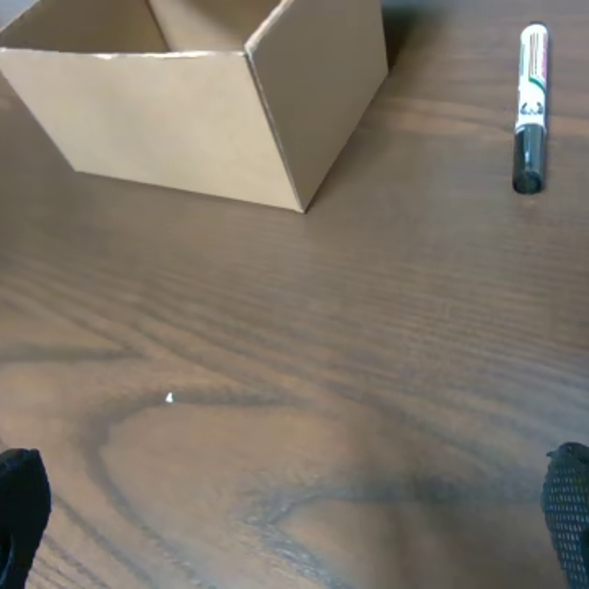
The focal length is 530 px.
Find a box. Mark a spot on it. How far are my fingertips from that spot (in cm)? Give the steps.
Where the fingertips would meet: pixel (288, 487), depth ≈ 9.5 cm
Box: pixel (190, 95), depth ≈ 24.9 cm
Forward = object depth - fingertip depth = 24.9 - 9.5 = 15.4 cm
Right of the fingertips ≈ -4.6 cm
Down from the fingertips ≈ -12.7 cm
Distance = √(forward² + right² + down²) = √(15.4² + (-4.6)² + (-12.7)²) = 20.5 cm
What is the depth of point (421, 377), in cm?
22.3
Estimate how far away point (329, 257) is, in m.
0.28
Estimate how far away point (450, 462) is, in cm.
19.9
